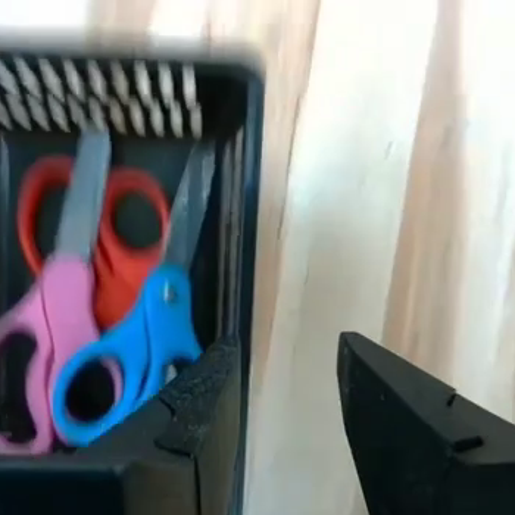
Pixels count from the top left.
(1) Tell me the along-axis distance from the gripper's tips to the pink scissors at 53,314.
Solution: 0.051 m
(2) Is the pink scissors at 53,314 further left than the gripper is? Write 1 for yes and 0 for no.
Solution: 1
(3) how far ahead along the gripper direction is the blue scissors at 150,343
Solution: 0.045 m
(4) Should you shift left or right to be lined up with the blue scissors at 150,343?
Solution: Left
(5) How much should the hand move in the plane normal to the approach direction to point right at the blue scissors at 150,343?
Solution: Left by 0.042 m, down by 0.023 m
